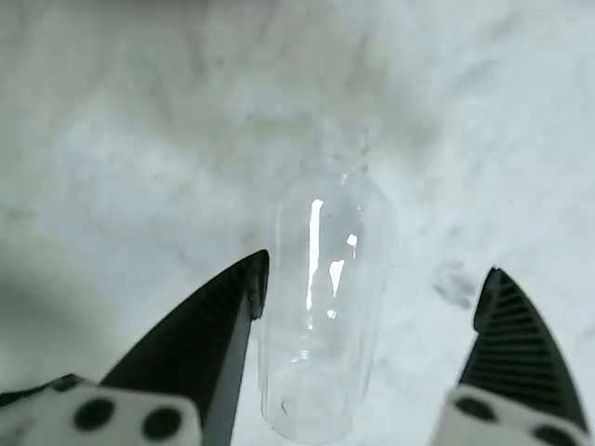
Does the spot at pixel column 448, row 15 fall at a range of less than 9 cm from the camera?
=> No
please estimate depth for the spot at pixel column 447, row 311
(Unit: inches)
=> 7.0 in.
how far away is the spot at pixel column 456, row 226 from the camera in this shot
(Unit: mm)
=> Close to 164 mm.
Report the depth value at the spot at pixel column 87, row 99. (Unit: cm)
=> The depth is 14.5 cm.
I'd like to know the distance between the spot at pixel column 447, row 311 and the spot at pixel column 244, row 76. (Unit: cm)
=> It comes to 12.4 cm.
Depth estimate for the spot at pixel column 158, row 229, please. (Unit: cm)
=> I'd say 16.3 cm.
